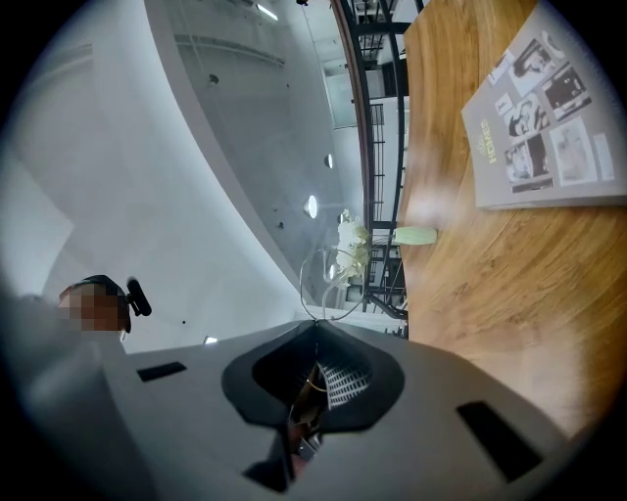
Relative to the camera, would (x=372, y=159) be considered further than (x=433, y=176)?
Yes

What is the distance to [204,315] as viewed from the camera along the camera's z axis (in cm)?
227.5

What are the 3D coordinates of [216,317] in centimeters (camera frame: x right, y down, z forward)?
(-199.6, 135.6, 250.1)

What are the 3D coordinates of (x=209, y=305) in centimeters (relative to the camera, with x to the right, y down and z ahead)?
(-203.5, 106.8, 238.7)

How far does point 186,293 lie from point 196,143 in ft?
7.671

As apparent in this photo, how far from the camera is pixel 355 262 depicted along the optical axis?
1.222ft

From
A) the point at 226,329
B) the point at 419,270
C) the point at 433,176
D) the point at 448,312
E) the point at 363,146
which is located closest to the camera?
the point at 448,312

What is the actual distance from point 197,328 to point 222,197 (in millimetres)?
2498

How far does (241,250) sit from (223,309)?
1654mm

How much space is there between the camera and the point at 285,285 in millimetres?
2577

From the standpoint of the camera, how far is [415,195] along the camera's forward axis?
1.709 ft

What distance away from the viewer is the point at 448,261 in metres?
0.294

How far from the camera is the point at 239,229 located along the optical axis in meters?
1.563

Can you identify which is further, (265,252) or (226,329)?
(226,329)

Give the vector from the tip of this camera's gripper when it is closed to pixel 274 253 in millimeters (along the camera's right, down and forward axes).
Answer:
(-542, -1, 1846)

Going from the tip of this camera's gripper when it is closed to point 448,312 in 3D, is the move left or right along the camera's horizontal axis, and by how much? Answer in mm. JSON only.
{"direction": "right", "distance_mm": 325}

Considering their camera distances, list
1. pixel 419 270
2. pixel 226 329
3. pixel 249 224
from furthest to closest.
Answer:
1. pixel 226 329
2. pixel 249 224
3. pixel 419 270

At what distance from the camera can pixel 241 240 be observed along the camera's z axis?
174.7cm

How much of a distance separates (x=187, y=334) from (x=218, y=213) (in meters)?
2.288

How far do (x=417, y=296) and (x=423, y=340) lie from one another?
16.7 cm

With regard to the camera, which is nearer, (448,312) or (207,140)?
(448,312)

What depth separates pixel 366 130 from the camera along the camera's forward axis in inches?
25.20

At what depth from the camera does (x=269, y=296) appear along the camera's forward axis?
129.70 inches

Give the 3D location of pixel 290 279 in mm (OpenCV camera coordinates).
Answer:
(-416, 486, 2407)

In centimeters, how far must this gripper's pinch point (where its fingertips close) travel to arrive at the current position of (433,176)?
51.3

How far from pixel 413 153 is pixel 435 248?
16.15 inches

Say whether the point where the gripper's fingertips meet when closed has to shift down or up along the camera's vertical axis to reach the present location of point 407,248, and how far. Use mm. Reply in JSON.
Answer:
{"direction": "up", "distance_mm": 63}
